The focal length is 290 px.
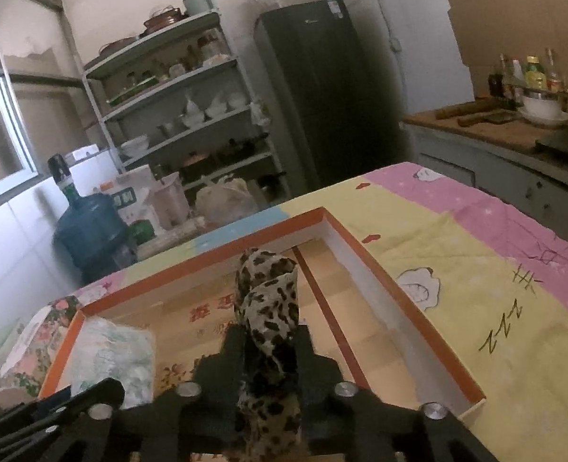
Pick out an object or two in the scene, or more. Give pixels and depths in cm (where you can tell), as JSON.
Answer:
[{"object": "leopard cloth", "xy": [268, 312], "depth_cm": 11.6}, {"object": "pastel cartoon sheet", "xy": [513, 312], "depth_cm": 14.2}, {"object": "tissue pack", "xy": [110, 359]}]

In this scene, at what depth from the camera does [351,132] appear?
1.79m

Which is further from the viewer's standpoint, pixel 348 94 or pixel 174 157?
pixel 174 157

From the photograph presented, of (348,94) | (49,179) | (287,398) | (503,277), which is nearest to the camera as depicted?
(287,398)

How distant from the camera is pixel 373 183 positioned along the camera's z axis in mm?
392

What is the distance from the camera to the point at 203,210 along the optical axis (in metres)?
1.14

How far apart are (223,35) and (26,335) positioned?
224.5 cm

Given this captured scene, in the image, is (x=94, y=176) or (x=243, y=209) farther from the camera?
(x=94, y=176)

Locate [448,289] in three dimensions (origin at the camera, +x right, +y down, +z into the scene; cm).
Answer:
(11.8, 3.9, 18.2)

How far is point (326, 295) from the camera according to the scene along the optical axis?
8.65 inches

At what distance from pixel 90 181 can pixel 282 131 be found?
1.39 m

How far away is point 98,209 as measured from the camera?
0.89 meters

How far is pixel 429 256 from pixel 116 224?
40.92 inches

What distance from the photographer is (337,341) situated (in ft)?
0.58

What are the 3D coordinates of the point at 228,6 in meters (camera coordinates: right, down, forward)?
(-0.387, -1.727, 1.719)

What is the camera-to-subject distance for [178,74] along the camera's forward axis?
1792 mm

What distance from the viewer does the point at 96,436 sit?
0.156ft

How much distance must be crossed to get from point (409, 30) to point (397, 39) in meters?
0.15
